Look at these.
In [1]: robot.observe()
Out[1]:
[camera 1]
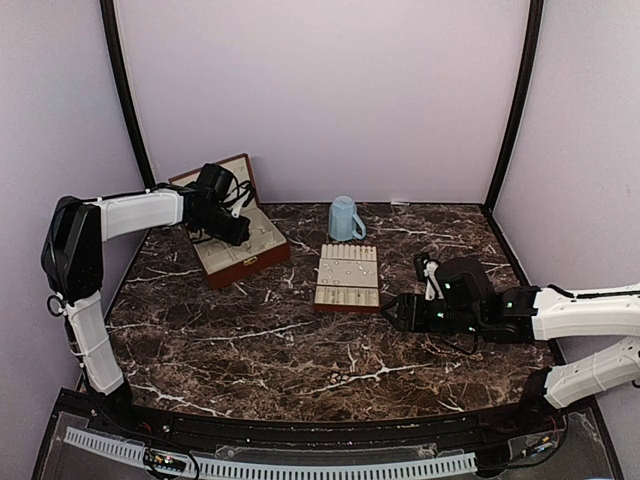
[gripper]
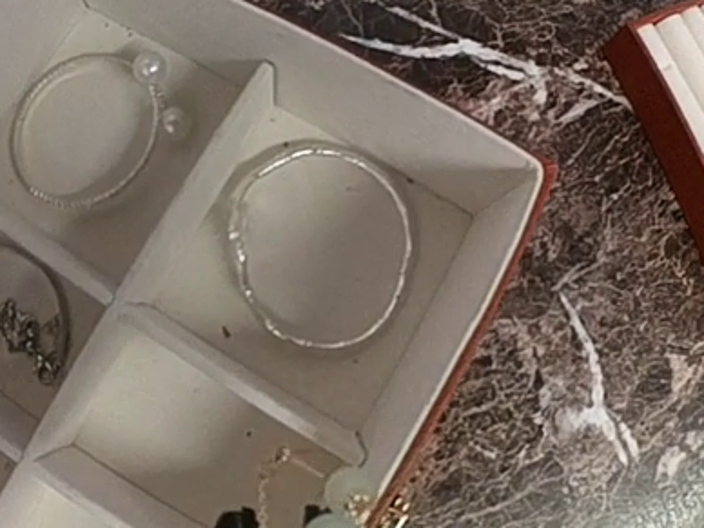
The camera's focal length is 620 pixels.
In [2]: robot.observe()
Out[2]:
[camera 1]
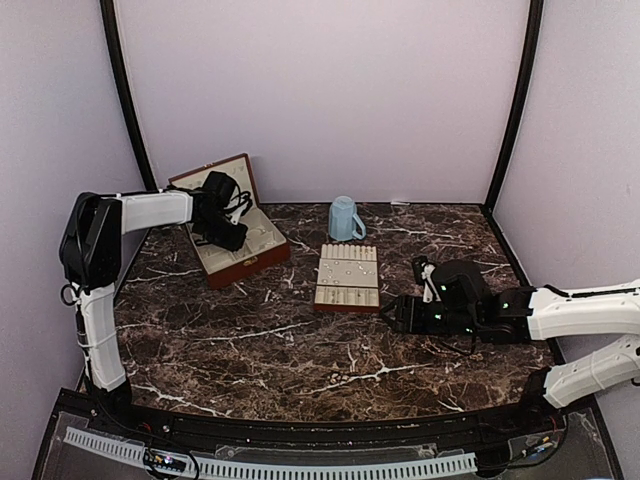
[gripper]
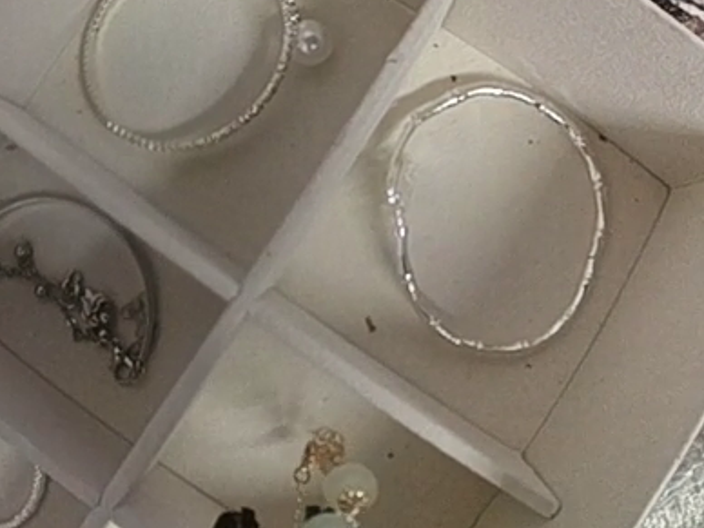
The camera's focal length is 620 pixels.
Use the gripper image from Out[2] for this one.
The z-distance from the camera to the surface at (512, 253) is 154 mm.
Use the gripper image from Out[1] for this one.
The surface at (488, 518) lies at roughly 205 mm from the camera.
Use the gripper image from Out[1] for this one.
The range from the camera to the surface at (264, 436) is 194 mm.
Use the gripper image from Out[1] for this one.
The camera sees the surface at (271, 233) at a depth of 201 mm.
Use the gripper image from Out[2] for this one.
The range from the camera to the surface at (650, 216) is 157 mm.
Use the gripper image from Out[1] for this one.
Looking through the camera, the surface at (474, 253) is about 185 mm away.
